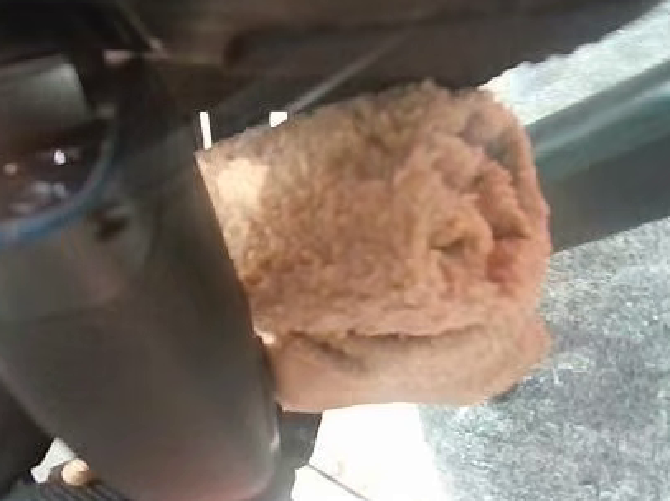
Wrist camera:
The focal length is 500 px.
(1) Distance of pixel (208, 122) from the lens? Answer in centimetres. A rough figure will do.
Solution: 8 centimetres.
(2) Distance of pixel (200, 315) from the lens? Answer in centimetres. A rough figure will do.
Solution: 7 centimetres.
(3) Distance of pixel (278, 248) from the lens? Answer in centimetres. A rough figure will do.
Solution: 9 centimetres.
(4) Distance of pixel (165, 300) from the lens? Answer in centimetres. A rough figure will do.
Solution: 7 centimetres.
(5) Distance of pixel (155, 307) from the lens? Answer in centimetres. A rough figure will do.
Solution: 6 centimetres.
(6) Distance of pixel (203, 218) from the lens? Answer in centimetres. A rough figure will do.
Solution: 7 centimetres.
